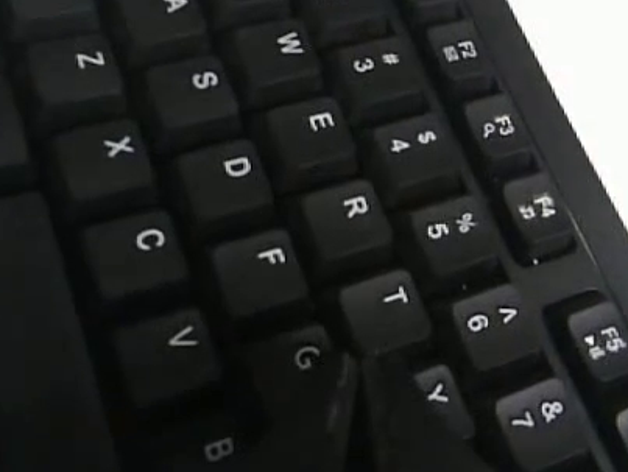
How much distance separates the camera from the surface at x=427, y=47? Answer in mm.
Maybe 161 millimetres.
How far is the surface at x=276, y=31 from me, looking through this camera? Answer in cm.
Roughly 15.6 centimetres from the viewpoint.
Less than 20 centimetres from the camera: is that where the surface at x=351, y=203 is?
yes
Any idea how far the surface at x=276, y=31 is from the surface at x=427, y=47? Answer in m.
0.032 metres or so.
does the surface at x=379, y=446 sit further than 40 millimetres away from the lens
yes
